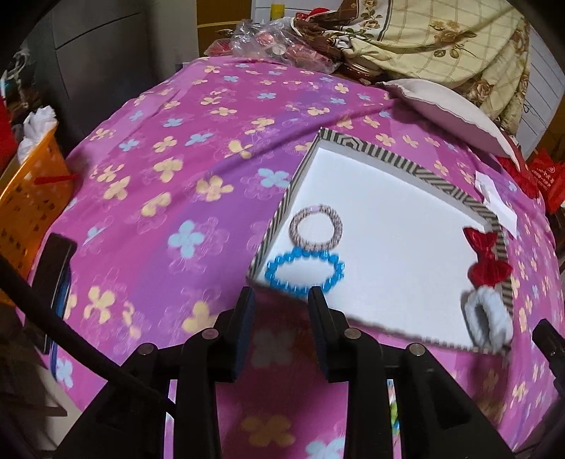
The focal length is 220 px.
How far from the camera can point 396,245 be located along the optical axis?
22.4cm

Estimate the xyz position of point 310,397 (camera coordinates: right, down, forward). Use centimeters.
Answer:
(2.3, 13.4, 14.5)

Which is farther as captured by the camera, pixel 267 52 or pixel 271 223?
pixel 267 52

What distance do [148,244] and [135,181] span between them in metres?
0.098

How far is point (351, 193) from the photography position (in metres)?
0.256

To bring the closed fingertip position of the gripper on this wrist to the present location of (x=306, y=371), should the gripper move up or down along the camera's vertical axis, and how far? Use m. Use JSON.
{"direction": "down", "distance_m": 0.078}

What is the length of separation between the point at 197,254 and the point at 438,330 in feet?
0.881

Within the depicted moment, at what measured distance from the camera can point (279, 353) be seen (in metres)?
0.163

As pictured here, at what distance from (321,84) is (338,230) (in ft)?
1.415

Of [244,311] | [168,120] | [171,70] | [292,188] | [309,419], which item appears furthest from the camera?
[171,70]

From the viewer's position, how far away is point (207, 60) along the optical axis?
477mm

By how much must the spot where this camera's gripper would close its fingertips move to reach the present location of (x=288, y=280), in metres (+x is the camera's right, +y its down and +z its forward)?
(0.006, 0.004, 0.064)

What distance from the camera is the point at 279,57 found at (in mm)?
582

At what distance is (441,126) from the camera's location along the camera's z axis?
0.404 m

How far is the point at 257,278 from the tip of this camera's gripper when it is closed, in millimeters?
64

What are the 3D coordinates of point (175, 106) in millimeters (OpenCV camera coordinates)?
(-229, -279, 360)

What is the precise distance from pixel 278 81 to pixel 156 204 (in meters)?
0.437

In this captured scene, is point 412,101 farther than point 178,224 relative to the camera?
Yes

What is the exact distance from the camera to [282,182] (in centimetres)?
25.8

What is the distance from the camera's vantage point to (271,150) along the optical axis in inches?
11.19

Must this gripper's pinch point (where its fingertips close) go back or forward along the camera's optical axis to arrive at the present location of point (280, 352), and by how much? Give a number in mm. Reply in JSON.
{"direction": "forward", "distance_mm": 33}

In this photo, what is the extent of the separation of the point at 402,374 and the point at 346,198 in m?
0.215

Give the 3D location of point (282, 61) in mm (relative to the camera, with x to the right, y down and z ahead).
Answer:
(-1, -606, 571)

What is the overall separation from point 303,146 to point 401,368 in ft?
0.982

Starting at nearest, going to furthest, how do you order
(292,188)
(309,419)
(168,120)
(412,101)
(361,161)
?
(309,419) < (292,188) < (361,161) < (168,120) < (412,101)

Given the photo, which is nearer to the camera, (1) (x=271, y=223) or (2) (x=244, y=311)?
(2) (x=244, y=311)

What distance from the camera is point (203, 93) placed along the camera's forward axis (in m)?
0.384
